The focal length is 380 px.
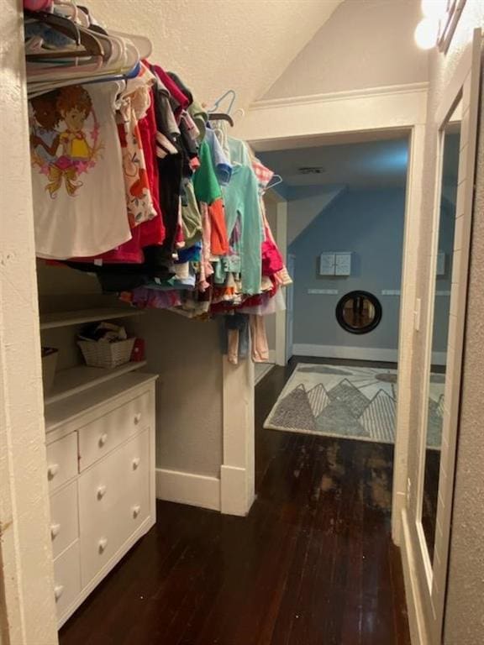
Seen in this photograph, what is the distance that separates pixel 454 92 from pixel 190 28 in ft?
3.07

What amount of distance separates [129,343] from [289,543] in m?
1.34

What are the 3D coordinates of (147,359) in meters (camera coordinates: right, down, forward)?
(-0.56, 0.22, 2.29)

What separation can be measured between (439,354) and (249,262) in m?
0.79

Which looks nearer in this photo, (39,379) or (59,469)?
(39,379)

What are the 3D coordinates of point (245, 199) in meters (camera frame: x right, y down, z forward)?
(0.02, -0.51, 1.58)

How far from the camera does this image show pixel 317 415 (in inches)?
145

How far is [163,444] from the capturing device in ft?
7.62

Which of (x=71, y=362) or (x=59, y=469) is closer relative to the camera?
(x=59, y=469)

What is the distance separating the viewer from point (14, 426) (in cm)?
61

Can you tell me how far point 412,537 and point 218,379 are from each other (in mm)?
1190

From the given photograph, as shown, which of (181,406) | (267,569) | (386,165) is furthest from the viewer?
(386,165)

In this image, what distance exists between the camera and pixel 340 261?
5891mm

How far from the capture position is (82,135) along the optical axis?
2.88ft

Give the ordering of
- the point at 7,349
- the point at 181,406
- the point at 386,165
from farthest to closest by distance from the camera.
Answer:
the point at 386,165 > the point at 181,406 > the point at 7,349

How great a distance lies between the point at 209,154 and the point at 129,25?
1.60 ft

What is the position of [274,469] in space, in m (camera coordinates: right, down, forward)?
(0.23, 1.05, 2.72)

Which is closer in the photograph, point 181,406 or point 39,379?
point 39,379

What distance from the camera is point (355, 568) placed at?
183 centimetres

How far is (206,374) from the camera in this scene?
87.0 inches

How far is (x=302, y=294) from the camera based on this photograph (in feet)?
20.3

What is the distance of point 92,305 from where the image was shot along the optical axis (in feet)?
6.84

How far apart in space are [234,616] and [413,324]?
152 centimetres
